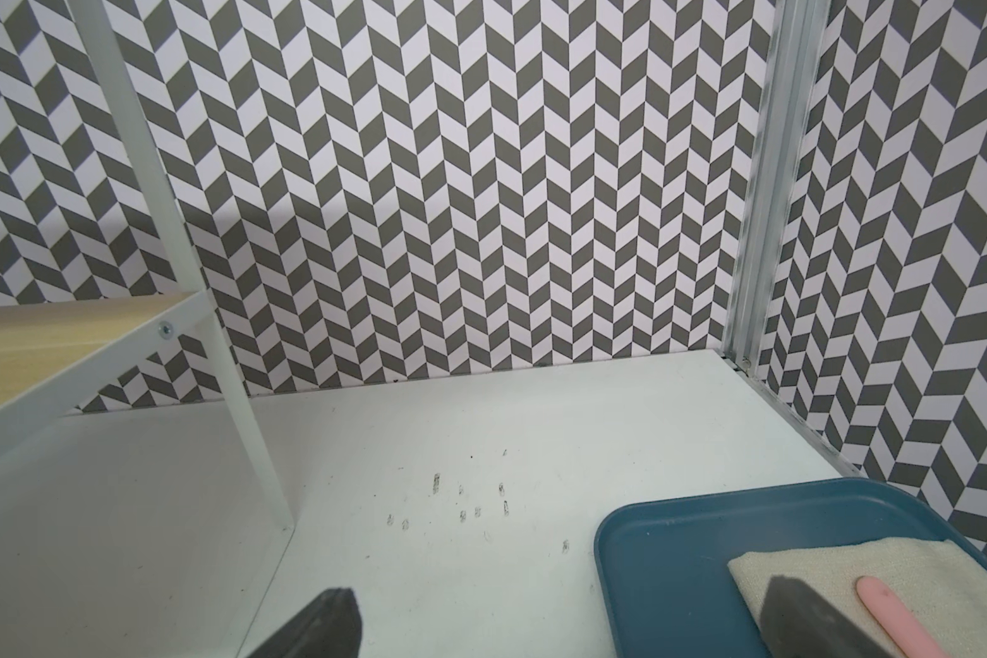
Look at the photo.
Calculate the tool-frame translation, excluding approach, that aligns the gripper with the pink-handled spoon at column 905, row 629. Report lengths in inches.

Right: 7.3 in, down: 4.6 in.

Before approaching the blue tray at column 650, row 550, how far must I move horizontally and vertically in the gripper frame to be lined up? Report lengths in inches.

Right: 3.1 in, down: 5.5 in.

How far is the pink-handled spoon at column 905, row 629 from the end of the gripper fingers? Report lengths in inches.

9.0 in.

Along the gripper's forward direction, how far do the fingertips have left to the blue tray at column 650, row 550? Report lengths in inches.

5.1 in.

